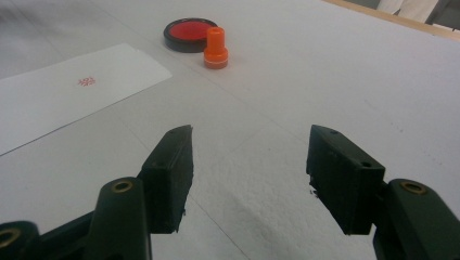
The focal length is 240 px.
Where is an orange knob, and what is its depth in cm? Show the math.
Pixel: (216, 52)
Opposite edges: (215, 27), (215, 68)
Apparent size = 68 - 27 = 41 px
Real size ≈ 4.0 cm
Depth = focal length · real size / apparent size = 240 · 4.0 / 41 = 23.4 cm
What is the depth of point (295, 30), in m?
0.32
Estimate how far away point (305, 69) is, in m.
0.25
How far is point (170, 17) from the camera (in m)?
0.34
